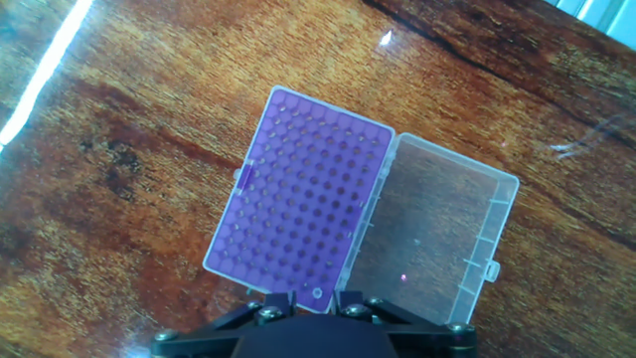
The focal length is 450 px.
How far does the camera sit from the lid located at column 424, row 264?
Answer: 31.3 centimeters
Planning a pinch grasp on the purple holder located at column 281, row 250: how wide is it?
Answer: 8.1 centimeters
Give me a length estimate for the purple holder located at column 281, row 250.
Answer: 12.2 centimeters
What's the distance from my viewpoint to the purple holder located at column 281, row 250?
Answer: 27.6 centimeters
